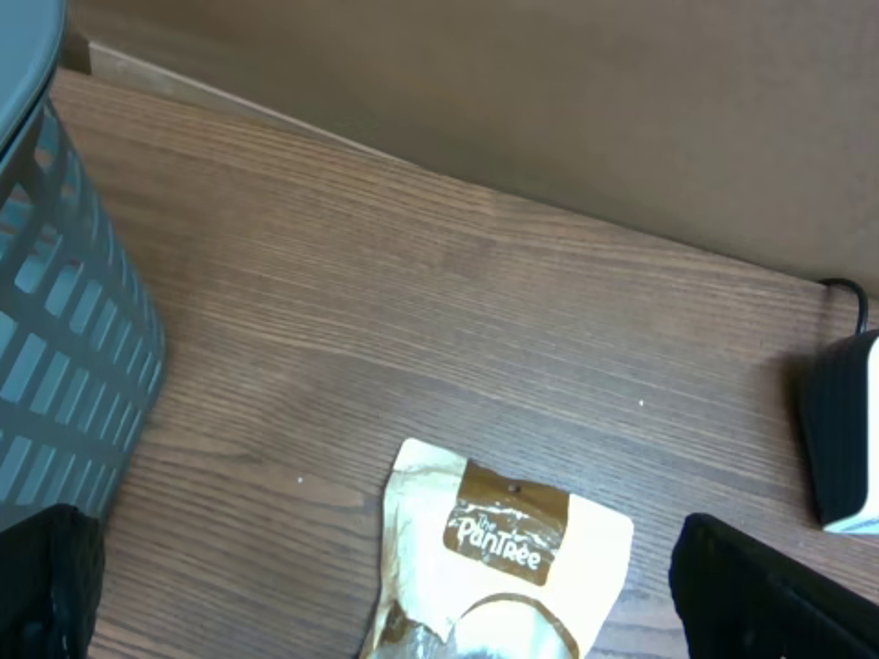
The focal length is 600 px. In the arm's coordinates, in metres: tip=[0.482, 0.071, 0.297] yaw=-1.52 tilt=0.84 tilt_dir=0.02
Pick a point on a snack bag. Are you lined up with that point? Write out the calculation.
Snack bag: pixel (499, 561)
Where the gripper would land, going straight down: (362, 561)
Error right in the picture ≈ 0.081 m
Error up in the picture ≈ 0.000 m
Picture right, in the arm's axes = (cos(yaw), sin(yaw)) = (cos(-1.52), sin(-1.52)) = (0.051, -0.999)
Picture up, in the arm's axes = (-sin(yaw), cos(yaw)) = (0.999, 0.051)
Move = error right * picture right + error up * picture up = 0.081 * (0.051, -0.999) + 0.000 * (0.999, 0.051) = (0.004, -0.081) m
Target = tip + move = (0.482, 0.071) + (0.004, -0.081) = (0.486, -0.010) m
Distance to move = sqrt(0.004^2 + (-0.081)^2) = 0.081 m
Lined up (within 0.02 m)? 0.081 >= 0.02, so no
